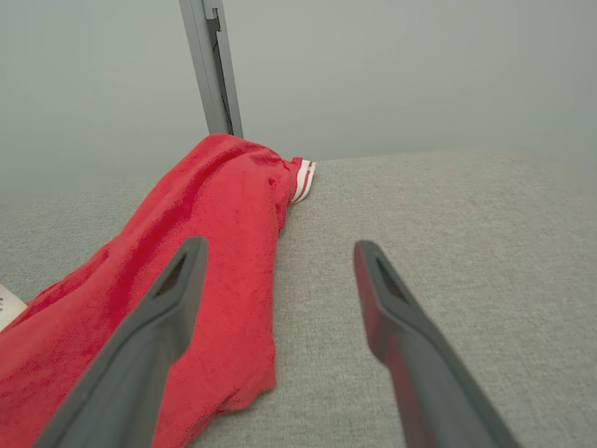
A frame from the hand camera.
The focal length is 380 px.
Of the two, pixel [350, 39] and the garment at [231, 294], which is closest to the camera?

The garment at [231, 294]

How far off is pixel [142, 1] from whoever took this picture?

Around 57.4 cm

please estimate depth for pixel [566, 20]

Around 58.2 cm

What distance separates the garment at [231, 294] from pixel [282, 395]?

Around 6.3 cm

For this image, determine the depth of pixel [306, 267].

Around 27.4 cm

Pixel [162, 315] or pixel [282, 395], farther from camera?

Pixel [282, 395]

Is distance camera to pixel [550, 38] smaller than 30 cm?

No

